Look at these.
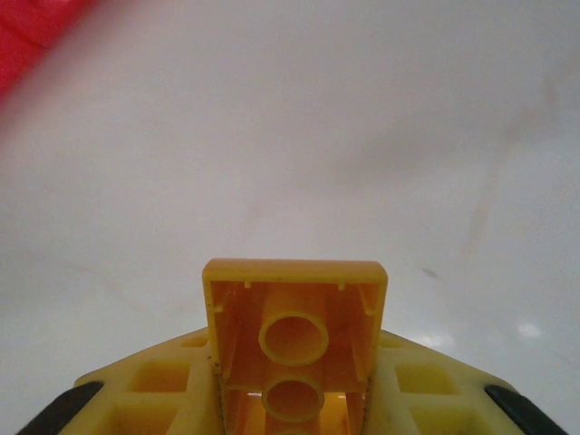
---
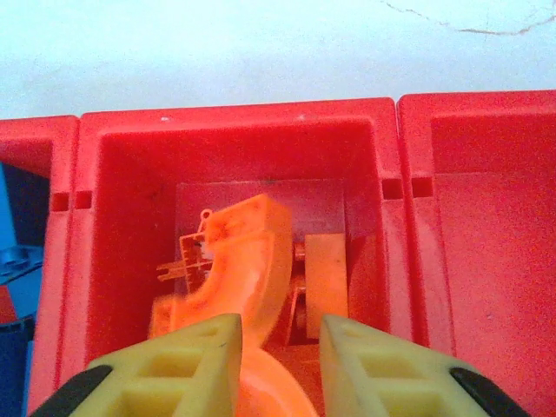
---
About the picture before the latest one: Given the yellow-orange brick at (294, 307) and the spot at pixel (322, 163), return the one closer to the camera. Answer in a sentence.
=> The yellow-orange brick at (294, 307) is nearer the lens.
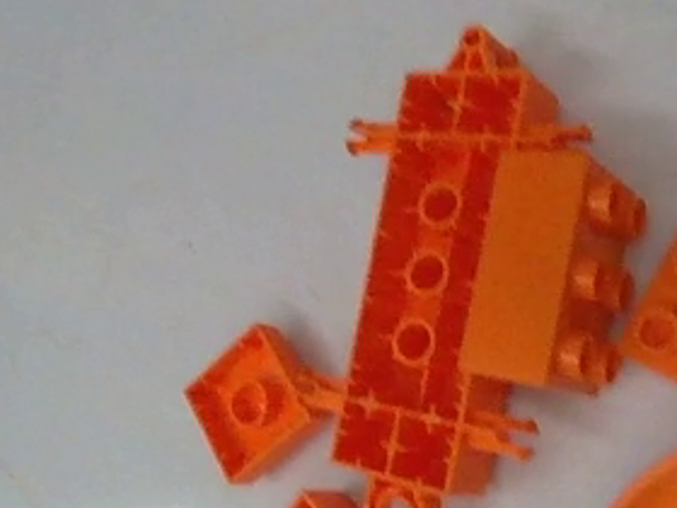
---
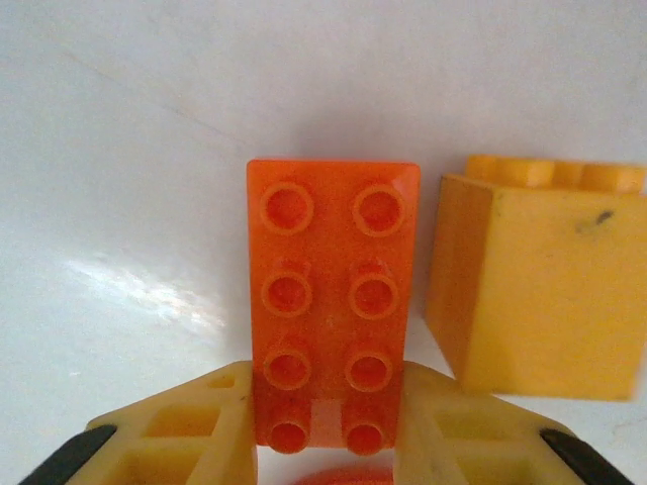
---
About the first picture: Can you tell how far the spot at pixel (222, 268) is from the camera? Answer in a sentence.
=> It's about 0.061 m away.
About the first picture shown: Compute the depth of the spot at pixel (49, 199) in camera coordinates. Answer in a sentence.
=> The depth is 0.218 m.
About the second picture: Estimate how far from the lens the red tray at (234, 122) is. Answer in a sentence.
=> The red tray at (234, 122) sits about 0.127 m away.
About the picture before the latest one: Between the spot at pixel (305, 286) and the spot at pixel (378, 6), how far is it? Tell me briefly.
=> Estimated: 0.081 m.
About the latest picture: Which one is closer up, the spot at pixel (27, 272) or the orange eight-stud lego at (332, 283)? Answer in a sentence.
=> The orange eight-stud lego at (332, 283) is closer to the camera.
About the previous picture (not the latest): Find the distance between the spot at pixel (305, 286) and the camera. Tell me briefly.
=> Roughly 0.265 m.
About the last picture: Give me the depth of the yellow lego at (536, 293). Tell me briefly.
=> About 0.068 m from the camera.
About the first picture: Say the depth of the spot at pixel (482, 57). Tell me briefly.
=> Maybe 0.150 m.
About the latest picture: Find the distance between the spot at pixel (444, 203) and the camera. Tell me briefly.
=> Roughly 0.090 m from the viewpoint.
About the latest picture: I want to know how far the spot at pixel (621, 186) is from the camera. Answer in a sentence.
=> The camera is 0.066 m from the spot at pixel (621, 186).
